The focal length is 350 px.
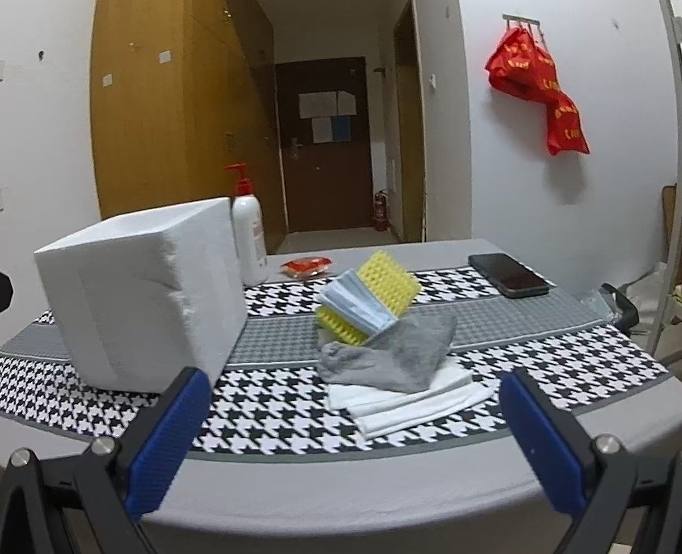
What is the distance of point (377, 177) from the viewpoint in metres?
3.940

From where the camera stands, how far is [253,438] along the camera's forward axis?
251 mm

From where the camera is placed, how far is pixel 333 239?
3.727 m

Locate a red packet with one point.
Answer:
[306, 265]

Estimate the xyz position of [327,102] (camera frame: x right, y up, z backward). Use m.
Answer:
(-0.169, 1.994, -3.632)

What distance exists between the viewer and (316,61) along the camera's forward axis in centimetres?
344.9

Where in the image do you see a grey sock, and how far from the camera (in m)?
[399,356], 0.312 m

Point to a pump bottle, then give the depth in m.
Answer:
[249, 236], 0.538 m

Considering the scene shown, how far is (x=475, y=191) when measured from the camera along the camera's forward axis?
4.594 feet

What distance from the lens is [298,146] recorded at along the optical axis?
149.99 inches

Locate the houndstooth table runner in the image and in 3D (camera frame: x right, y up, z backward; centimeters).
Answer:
(285, 424), at (-4.6, -12.1, -26.7)

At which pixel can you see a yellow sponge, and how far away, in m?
[390,282], 0.392 m

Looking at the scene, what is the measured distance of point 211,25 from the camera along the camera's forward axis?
1.542 metres

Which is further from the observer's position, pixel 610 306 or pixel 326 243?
pixel 326 243

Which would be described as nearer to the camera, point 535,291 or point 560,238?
point 535,291

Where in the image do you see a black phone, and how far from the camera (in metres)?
(510, 275), 0.488 metres

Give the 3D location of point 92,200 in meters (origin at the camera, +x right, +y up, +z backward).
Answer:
(-1.293, 0.386, -1.435)

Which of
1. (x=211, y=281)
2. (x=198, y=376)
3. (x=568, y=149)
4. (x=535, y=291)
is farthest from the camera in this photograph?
(x=568, y=149)

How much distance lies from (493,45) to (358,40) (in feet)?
9.273

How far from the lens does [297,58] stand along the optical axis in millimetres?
3436

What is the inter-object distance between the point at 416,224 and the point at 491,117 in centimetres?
170.7

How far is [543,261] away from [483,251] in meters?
1.119

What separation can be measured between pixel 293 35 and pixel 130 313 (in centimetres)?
420.0
